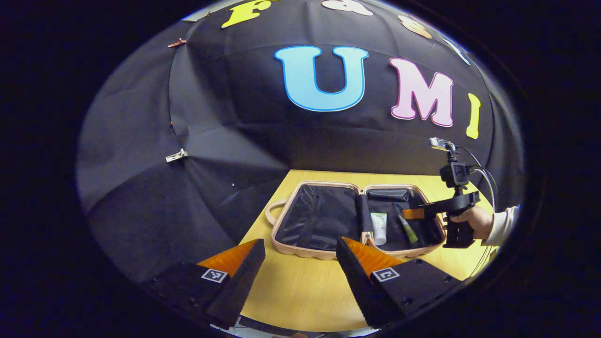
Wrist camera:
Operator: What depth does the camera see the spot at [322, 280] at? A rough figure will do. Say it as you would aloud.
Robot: Two hundred sixty-nine millimetres
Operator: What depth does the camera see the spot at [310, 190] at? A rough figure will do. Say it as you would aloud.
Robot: Five hundred forty-seven millimetres
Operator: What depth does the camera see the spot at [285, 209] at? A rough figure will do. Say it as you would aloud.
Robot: Four hundred fifty-two millimetres
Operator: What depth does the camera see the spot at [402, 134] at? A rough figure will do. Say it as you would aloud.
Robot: Five hundred sixteen millimetres
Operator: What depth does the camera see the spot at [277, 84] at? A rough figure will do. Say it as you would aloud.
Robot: Four hundred fifty-four millimetres
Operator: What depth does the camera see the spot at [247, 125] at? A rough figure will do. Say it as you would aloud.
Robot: Five hundred sixty-six millimetres
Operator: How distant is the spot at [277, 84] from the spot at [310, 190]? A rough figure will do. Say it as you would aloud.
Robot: Four hundred fifty-six millimetres
